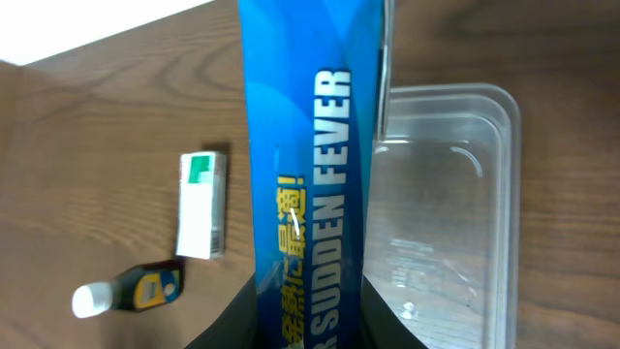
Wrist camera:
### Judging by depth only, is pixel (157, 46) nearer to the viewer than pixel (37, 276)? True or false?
true

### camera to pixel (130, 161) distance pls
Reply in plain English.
That's 18.9 inches.

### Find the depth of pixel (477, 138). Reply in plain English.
Depth: 10.0 inches.

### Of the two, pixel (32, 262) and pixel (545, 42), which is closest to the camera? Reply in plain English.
Pixel (545, 42), it seems.

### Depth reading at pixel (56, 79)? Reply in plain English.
Somewhere near 24.9 inches.

